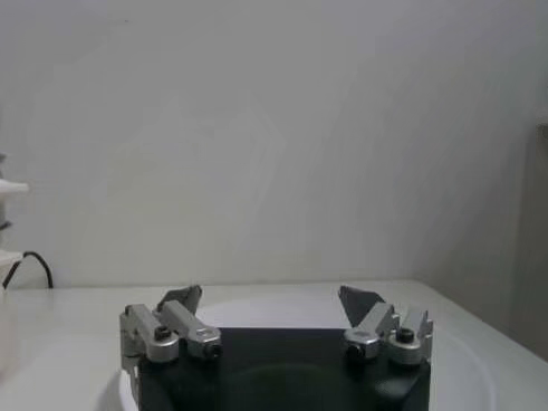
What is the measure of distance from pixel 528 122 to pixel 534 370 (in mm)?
486

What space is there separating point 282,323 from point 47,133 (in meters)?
0.513

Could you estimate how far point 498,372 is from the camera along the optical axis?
14.75 inches

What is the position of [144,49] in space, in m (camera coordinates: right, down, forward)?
(-0.222, -0.266, 0.612)

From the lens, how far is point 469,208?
696mm

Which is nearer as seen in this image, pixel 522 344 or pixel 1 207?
pixel 1 207

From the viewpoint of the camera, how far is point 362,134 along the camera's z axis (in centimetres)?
66.1

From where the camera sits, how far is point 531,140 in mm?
692

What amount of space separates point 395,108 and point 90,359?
60.4 cm

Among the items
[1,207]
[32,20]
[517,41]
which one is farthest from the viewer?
[517,41]

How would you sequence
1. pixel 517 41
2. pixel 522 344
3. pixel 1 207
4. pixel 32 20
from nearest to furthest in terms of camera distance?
1. pixel 1 207
2. pixel 32 20
3. pixel 517 41
4. pixel 522 344

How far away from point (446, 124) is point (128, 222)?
0.599 m

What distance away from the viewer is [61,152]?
2.034 feet

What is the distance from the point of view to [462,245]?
0.703m

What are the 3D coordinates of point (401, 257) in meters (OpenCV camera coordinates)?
(0.236, 0.097, 0.694)

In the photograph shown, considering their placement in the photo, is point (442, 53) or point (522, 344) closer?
point (442, 53)

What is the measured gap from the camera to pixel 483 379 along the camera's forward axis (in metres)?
0.316

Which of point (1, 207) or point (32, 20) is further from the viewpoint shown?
point (32, 20)

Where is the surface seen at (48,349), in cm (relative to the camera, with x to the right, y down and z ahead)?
(-26.6, 16.9, 41.3)

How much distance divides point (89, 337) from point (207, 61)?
46.4 centimetres

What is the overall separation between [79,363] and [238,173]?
38.0 centimetres

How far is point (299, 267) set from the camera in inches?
26.67

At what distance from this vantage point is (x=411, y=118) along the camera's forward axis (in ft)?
2.185
